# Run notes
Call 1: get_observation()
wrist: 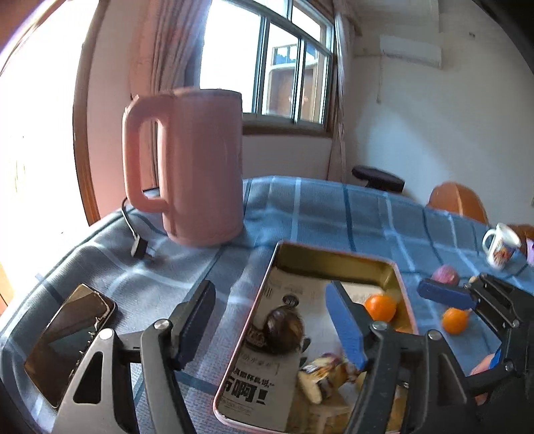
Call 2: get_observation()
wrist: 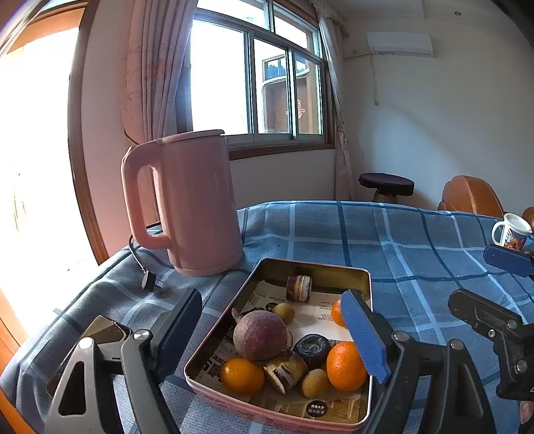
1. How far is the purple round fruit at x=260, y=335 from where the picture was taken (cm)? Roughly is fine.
16 cm
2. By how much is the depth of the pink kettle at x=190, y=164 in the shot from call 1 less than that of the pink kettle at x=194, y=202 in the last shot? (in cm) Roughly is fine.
6 cm
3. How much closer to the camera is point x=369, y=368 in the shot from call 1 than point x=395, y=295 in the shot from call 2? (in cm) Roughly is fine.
20 cm
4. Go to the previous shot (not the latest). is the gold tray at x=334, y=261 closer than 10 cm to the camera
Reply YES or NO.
NO
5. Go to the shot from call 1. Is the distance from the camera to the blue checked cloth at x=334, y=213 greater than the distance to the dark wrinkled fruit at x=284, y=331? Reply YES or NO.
YES
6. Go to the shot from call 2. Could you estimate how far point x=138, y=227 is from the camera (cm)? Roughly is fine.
28 cm
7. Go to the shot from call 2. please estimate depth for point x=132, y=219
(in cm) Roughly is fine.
27 cm
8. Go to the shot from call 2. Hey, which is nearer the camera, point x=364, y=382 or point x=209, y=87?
point x=364, y=382
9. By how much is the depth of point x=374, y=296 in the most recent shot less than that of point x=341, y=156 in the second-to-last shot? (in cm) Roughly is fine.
198 cm
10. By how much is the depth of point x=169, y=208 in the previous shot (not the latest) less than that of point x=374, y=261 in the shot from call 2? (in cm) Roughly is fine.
7 cm
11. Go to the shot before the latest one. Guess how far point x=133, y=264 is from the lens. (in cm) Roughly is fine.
23 cm
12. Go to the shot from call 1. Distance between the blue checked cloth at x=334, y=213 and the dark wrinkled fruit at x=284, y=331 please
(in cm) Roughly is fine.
28 cm
